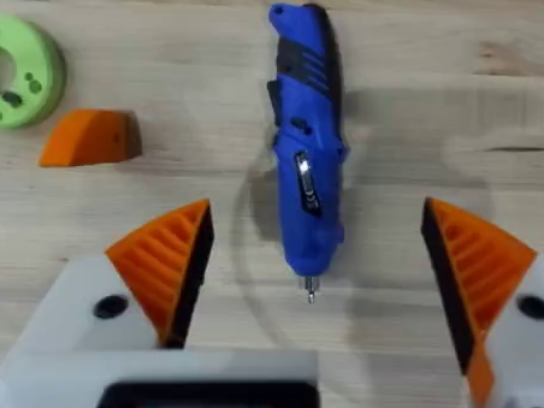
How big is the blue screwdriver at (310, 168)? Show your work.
Physical size ≈ 19.8 cm
Edge pixels: (299, 6), (318, 276)
Size in the image = sqrt((318 - 299)^2 + (276 - 6)^2) = 271 px
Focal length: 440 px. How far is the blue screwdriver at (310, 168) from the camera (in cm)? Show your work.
Depth = focal length * physical size / size in the image = 440 * 19.8 / 271 = 32.1 cm
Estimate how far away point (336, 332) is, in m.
0.375
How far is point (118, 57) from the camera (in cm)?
35.3
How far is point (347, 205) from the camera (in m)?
0.363
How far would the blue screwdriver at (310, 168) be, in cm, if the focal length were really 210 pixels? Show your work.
Depth = focal length * physical size / size in the image = 210 * 19.8 / 271 = 15.3 cm
